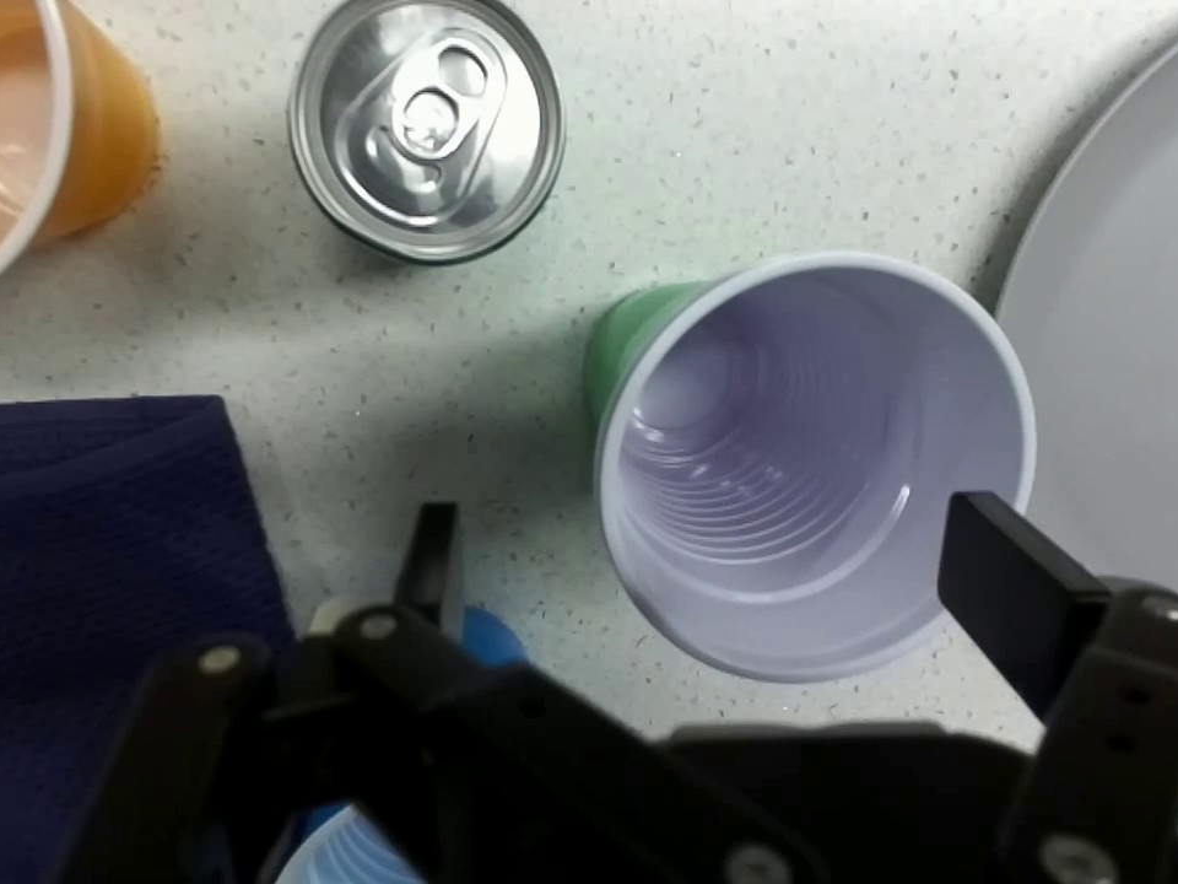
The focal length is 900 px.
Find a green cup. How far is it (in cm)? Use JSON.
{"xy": [806, 388], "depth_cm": 25.8}
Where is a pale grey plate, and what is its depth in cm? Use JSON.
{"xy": [1156, 298], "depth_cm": 31.2}
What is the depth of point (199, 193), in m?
0.268
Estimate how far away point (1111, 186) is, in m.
0.297
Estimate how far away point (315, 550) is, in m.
0.301
